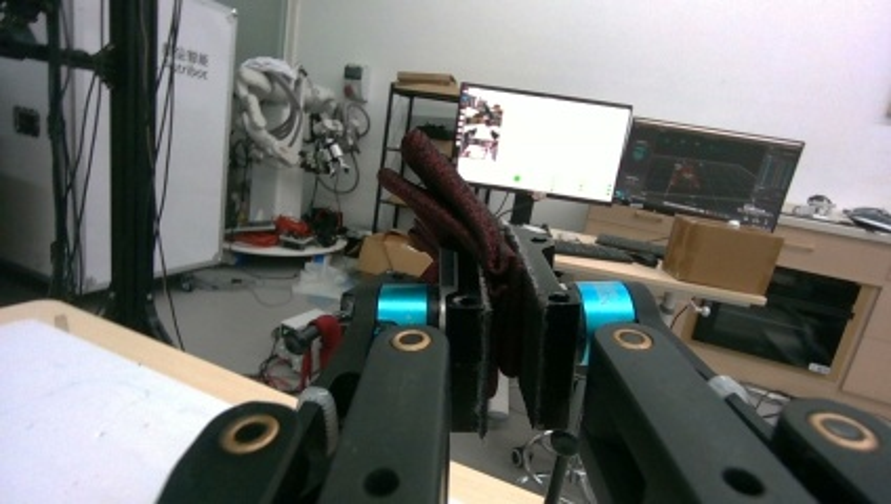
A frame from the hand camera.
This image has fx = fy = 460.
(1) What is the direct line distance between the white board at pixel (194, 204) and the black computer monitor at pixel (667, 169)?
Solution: Around 207.1 centimeters
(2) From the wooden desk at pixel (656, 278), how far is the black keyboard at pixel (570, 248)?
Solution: Around 27.2 centimeters
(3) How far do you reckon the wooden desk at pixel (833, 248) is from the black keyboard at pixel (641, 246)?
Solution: Around 101.7 centimeters
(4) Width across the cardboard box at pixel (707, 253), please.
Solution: Around 16.8 centimeters
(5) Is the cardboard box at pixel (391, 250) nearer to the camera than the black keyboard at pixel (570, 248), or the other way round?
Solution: The black keyboard
